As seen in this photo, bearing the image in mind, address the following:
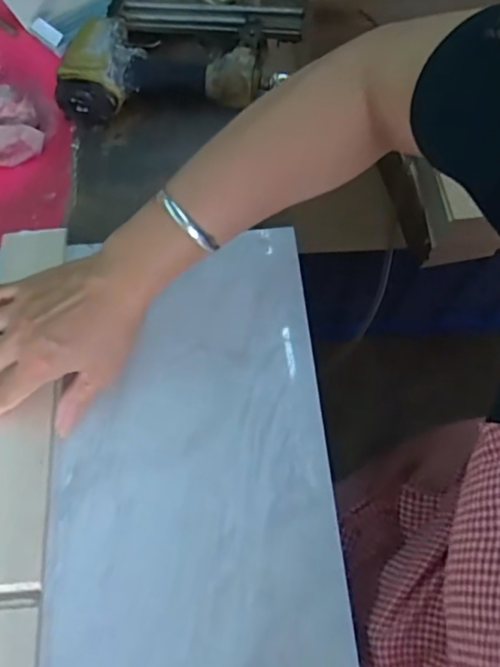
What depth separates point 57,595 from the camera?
0.417 meters

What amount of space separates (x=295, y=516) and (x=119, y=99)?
397 millimetres

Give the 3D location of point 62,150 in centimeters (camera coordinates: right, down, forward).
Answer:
(-19.2, -18.6, 55.8)

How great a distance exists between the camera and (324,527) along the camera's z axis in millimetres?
439

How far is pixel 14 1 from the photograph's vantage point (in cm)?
60.8

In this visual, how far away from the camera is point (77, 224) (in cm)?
53.3

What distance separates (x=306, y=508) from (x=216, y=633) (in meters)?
0.096

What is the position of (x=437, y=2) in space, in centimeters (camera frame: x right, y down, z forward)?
(26.6, -46.6, 77.3)

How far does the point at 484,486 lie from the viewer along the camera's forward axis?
0.287 metres

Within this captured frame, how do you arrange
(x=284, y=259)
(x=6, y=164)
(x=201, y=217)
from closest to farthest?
1. (x=201, y=217)
2. (x=284, y=259)
3. (x=6, y=164)

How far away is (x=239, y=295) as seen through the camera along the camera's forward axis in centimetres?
49.2

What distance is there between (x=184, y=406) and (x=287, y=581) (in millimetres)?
134

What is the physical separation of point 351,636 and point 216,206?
284 mm

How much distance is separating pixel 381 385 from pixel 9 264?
775mm

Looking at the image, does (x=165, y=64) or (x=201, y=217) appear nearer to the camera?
(x=201, y=217)

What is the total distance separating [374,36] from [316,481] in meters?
0.303

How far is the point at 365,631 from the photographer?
1.405 feet

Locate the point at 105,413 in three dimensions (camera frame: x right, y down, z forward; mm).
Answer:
(-111, 57, 457)

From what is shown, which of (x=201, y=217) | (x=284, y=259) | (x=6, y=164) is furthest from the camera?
(x=6, y=164)

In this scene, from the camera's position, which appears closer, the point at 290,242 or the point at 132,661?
the point at 132,661

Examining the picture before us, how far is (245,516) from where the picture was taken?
0.442 metres

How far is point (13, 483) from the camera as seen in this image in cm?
43.8
